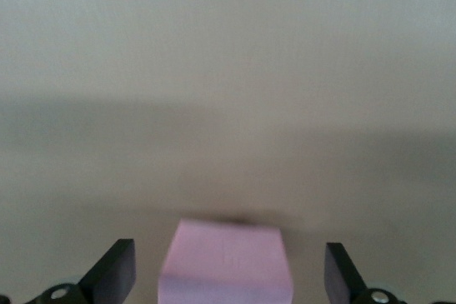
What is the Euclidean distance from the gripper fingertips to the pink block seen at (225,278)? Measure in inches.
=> approx 0.6 inches
